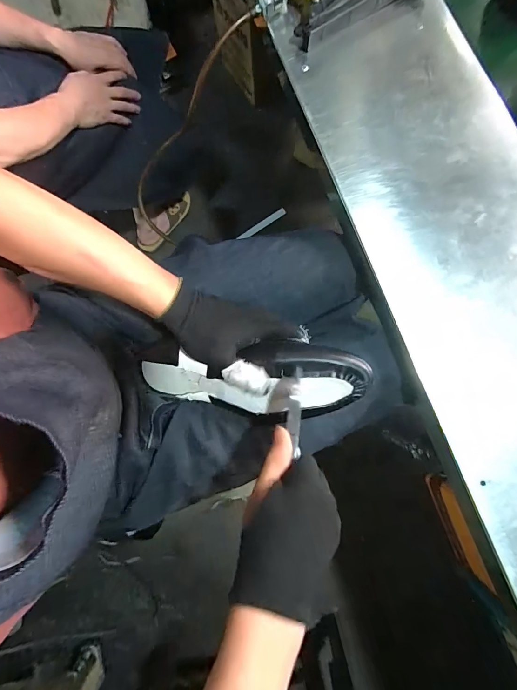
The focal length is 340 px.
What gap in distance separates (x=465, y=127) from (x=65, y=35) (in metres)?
0.752

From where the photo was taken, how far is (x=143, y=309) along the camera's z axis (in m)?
0.353

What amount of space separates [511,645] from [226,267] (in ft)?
3.566

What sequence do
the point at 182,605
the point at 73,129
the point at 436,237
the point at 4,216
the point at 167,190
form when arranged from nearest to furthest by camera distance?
the point at 4,216 < the point at 436,237 < the point at 73,129 < the point at 167,190 < the point at 182,605

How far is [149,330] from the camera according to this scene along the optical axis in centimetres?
45.2

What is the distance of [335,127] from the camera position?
413 mm

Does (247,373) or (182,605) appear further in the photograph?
(182,605)

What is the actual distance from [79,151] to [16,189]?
1.714 ft

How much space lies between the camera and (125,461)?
1.348 feet

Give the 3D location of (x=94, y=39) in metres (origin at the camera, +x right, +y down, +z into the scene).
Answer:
(-0.342, -0.634, 0.620)

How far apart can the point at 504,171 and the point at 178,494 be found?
549mm

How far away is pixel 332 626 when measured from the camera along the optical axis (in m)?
1.068

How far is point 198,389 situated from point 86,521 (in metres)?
0.175

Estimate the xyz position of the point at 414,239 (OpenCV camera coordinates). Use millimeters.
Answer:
(179, -127, 406)

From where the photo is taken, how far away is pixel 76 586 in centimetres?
109.0

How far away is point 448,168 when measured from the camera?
0.404 m

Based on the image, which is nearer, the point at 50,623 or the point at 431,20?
the point at 431,20

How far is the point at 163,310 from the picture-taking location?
1.152 feet

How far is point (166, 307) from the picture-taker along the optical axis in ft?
1.153

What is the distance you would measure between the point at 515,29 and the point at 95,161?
2.536 ft

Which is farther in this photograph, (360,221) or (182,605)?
(182,605)

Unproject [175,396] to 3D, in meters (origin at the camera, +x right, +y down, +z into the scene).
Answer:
(-0.108, 0.062, 0.440)

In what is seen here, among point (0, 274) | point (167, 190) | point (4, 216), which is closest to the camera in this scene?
point (4, 216)
